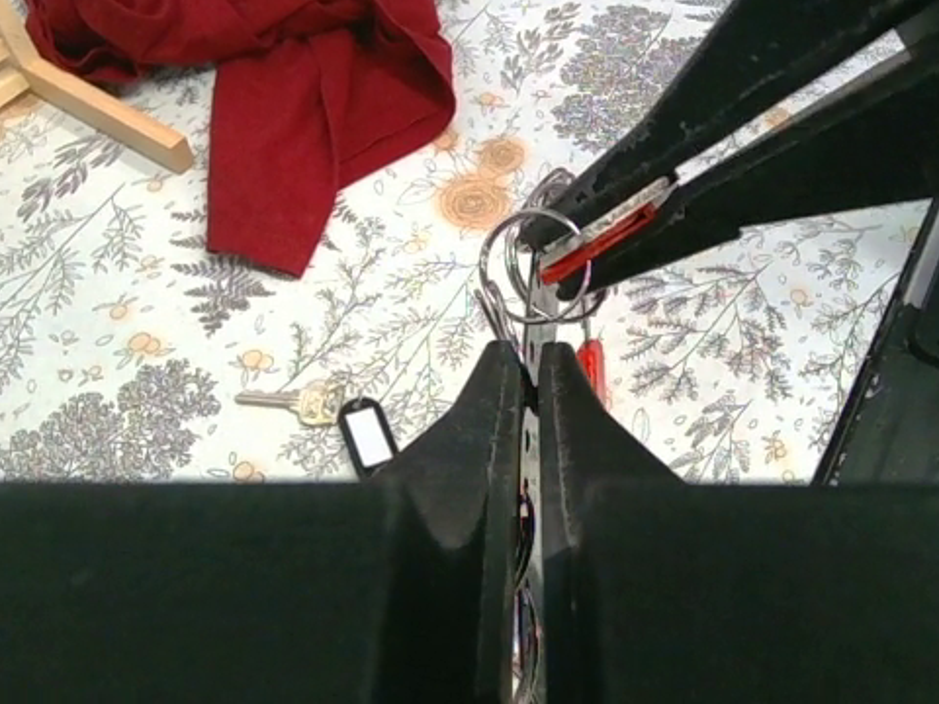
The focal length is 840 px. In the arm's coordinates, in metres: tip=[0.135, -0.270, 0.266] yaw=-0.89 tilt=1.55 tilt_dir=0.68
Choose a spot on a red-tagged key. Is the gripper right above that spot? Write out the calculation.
Red-tagged key: pixel (605, 231)
Going straight down, the gripper lands at: (535, 349)
Error right in the image ≈ 0.009 m
Error up in the image ≈ 0.005 m
Image right, in the arm's axes = (cos(yaw), sin(yaw)) = (cos(-0.89), sin(-0.89)) = (0.629, -0.777)
Image up, in the arm's axes = (-sin(yaw), cos(yaw)) = (0.777, 0.629)
Move = error right × image right + error up × image up = 0.009 × (0.629, -0.777) + 0.005 × (0.777, 0.629) = (0.010, -0.004) m
Target = tip + move = (0.135, -0.270) + (0.010, -0.004) = (0.145, -0.274) m
Distance to move = √(0.010² + (-0.004)²) = 0.011 m
Lined up (within 0.02 m)? 0.011 < 0.02, so yes
